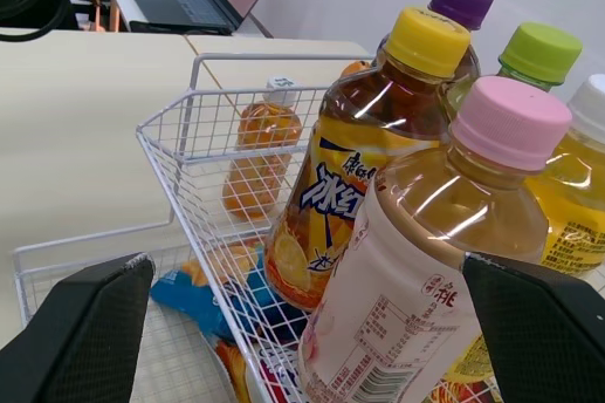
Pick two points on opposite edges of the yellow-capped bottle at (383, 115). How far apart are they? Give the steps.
Physical size: about 15.0 cm
Endpoints: (266, 271), (455, 22)
Apparent size = sqrt((455 - 266)^2 + (271 - 22)^2) = 313 px
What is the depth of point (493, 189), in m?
0.144
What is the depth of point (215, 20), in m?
1.149
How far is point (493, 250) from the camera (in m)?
0.141
